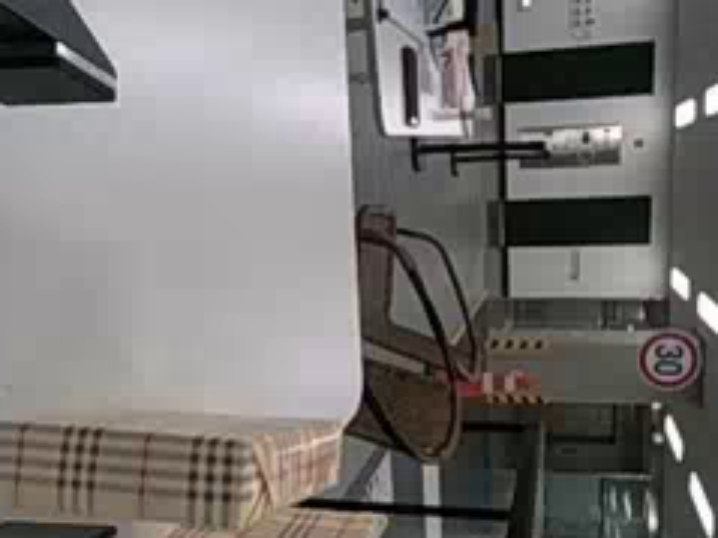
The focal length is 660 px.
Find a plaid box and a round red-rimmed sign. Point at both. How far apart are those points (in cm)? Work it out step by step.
Plaid box: at (202, 470), depth ≈ 21.5 cm
Round red-rimmed sign: at (671, 350), depth ≈ 471.5 cm
Offset across the image ≈ 191.4 cm
Depth offset = 471.5 - 21.5 = 450.0 cm
Distance = √(offset across the image² + depth offset²) = √(191.4² + 450.0²) = 489.0 cm
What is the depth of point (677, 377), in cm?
472.8
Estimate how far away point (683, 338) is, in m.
4.695
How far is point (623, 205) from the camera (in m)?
9.487
